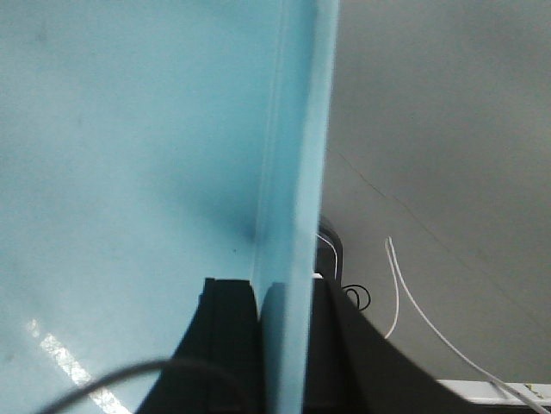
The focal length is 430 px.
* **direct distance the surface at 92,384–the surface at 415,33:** 101.0 centimeters
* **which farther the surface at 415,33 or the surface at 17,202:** the surface at 415,33
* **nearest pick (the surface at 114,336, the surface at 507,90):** the surface at 114,336
